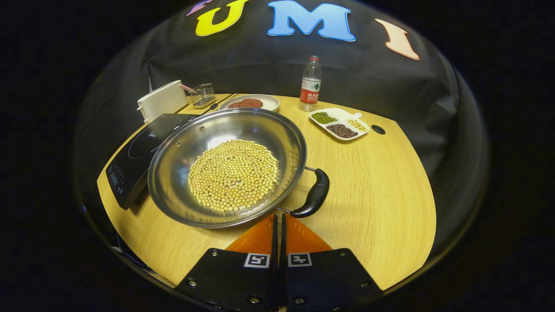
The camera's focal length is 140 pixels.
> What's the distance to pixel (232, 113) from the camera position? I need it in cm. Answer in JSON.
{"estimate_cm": 27.7}
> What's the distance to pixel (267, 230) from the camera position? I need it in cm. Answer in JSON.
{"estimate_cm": 10.9}
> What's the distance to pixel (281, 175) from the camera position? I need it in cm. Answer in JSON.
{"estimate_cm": 22.1}
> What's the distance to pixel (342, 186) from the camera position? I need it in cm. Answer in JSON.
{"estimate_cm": 22.5}
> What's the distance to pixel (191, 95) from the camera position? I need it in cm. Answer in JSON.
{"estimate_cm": 44.4}
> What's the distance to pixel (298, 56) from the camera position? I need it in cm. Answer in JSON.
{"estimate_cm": 39.5}
